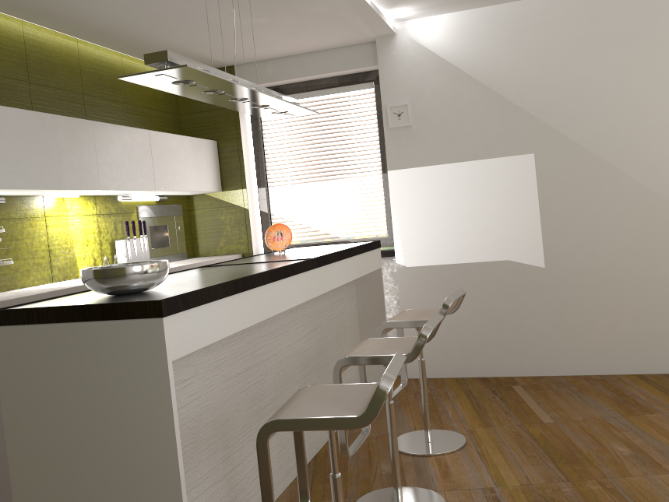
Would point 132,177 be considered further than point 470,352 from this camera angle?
No

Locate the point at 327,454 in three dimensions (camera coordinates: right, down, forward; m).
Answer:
(-0.04, 1.15, 3.89)

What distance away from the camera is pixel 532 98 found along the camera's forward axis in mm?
5027

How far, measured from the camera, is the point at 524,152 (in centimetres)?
507

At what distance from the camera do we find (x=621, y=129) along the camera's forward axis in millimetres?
4872

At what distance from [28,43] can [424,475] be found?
344 centimetres

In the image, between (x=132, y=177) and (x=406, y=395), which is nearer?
(x=132, y=177)

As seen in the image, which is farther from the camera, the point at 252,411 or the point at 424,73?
the point at 424,73

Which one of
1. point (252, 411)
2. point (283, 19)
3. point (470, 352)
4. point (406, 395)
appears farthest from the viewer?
point (470, 352)

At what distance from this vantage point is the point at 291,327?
3700mm

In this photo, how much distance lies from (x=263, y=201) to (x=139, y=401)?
3.93 meters

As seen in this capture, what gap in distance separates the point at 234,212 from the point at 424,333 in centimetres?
337

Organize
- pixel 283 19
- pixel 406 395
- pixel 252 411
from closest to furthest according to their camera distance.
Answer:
1. pixel 252 411
2. pixel 283 19
3. pixel 406 395

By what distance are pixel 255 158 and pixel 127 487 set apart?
4.09 m

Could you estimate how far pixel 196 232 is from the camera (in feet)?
19.7

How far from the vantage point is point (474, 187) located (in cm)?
519

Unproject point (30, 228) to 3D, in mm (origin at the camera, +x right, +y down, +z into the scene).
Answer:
(-1827, -136, 4140)

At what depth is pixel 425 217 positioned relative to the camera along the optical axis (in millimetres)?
5319

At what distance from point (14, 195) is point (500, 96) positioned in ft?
11.1

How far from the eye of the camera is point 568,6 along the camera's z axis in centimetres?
491

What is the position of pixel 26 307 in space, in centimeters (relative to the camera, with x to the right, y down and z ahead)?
(-105, 19, 234)

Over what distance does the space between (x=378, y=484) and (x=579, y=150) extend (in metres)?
2.88

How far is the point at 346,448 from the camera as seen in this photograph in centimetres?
296
